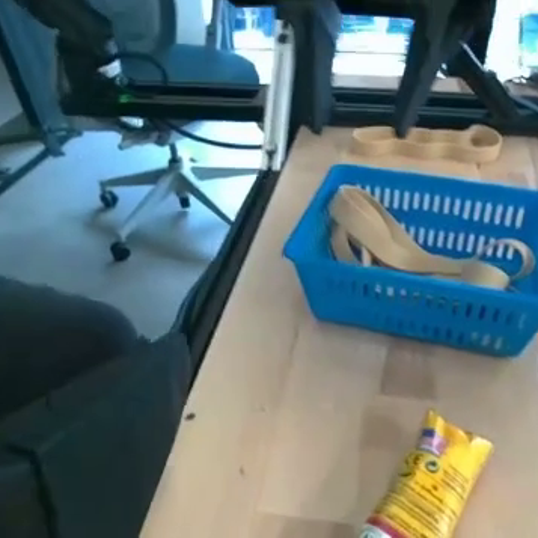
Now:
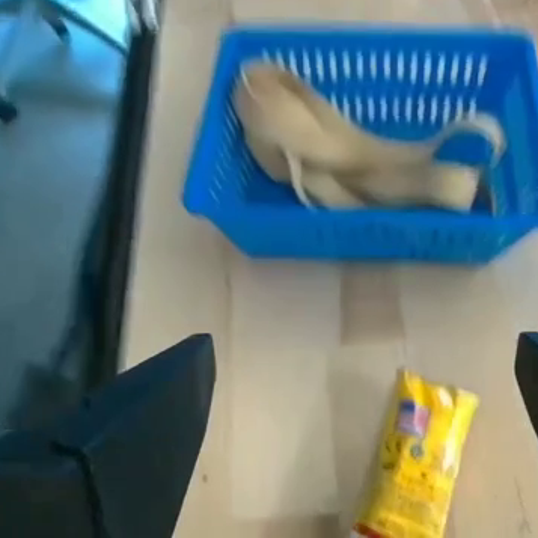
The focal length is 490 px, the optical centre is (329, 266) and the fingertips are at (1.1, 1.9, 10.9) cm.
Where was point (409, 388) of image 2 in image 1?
[432, 421]
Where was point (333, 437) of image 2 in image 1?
[360, 466]
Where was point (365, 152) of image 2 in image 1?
[421, 259]
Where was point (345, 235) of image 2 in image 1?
[399, 301]
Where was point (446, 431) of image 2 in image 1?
[461, 458]
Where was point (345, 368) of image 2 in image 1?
[380, 412]
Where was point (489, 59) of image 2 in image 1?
[525, 209]
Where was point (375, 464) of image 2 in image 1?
[393, 478]
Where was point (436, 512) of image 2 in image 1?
[442, 522]
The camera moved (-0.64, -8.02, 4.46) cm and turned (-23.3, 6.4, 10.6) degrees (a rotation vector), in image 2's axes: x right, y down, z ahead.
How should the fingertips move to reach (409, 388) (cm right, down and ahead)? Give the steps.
Match in image 1: (432, 421)
Lens distortion: small
Corrected for the turn = (432, 421) rotated by (23.3, -6.4, -10.6) degrees = (380, 201)
Disparity in y = 201 - 388 = -187 px
Pixels from centre = 201 - 266 = -65 px
Depth = (focal length · move down - pixels from centre · move ahead) / disparity = (490 · (-8.02) - (-65) · 4.46) / (-187) = (-3929.8 - (-289.9)) / (-187) = -3639.9 / (-187) = 19.5 cm
Right of the camera = (x - centre x) · depth / focal length = (409 - 329) · 19.5 / 490 = 3.2 cm
Down from the camera = (y - centre y) · depth / focal length = (388 - 266) · 19.5 / 490 = 4.9 cm
Offset = (right, down, depth) - fingertips = (3.2, 4.9, 19.5) - (1.1, 1.9, 10.9) = (2.1, 3.0, 8.6) cm
Between the fingers? no
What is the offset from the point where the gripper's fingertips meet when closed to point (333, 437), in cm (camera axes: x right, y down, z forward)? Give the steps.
Match in image 1: (360, 466)
Lens distortion: small
Corrected for the turn = (360, 466) rotated by (23.3, -6.4, -10.6) degrees = (320, 254)
Disparity in y = 254 - 437 = -183 px
Pixels from centre = 254 - 266 = -12 px
Depth = (focal length · move down - pixels from centre · move ahead) / disparity = (490 · (-8.02) - (-12) · 4.46) / (-183) = (-3929.8 - (-53.52)) / (-183) = -3876.28 / (-183) = 21.2 cm
Right of the camera = (x - centre x) · depth / focal length = (333 - 329) · 21.2 / 490 = 0.2 cm
Down from the camera = (y - centre y) · depth / focal length = (437 - 266) · 21.2 / 490 = 7.4 cm
Offset = (right, down, depth) - fingertips = (0.2, 7.4, 21.2) - (1.1, 1.9, 10.9) = (-0.9, 5.5, 10.3) cm
Between the fingers? no
